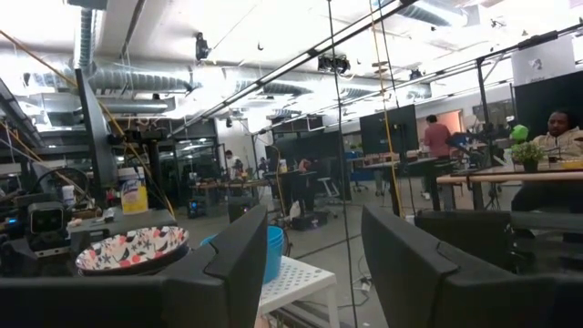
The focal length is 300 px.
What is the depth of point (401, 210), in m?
3.418
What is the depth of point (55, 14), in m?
3.412
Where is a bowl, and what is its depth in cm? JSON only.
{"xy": [140, 251], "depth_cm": 39.1}
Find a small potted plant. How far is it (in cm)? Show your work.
Position in the image: (526, 151)
Opposite edges: (522, 164), (532, 143)
Span in pixels = sqrt((532 - 522)^2 + (164 - 143)^2) = 23 px
Actual span ≈ 16.9 cm
Depth = focal length * actual span / span in pixels = 300 * 16.9 / 23 = 220.4 cm
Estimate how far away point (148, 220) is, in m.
1.123
